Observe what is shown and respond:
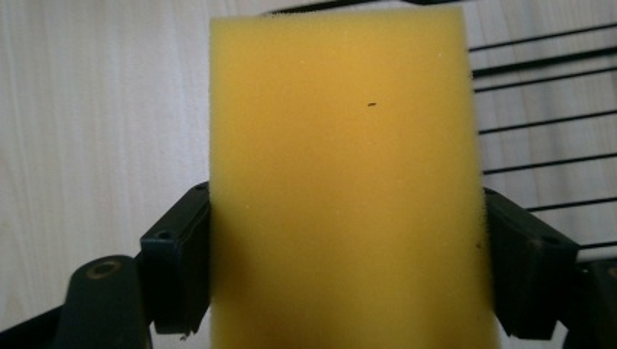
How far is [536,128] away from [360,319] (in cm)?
15.4

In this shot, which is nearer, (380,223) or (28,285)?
(380,223)

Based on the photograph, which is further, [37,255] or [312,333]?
[37,255]

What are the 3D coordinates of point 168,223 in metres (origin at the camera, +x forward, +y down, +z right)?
(0.066, 0.010, -0.029)

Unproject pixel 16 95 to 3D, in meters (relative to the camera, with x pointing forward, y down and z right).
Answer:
(0.194, -0.049, -0.180)

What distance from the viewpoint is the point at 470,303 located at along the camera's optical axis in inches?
2.63

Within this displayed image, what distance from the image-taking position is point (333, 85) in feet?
0.228

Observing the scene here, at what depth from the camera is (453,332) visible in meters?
0.066

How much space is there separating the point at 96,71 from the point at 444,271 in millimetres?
216

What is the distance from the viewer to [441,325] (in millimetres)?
66

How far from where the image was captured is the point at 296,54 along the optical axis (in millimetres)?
71

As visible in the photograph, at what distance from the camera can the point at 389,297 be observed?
0.066 m

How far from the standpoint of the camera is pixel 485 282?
68 mm

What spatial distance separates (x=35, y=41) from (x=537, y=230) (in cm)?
26.9

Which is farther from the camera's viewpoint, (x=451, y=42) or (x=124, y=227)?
(x=124, y=227)

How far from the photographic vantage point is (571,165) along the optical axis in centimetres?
16.0

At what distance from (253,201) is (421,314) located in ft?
0.140

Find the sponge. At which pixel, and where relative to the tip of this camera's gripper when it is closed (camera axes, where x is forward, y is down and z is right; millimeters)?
(342,167), offset (-44, -8, -1)
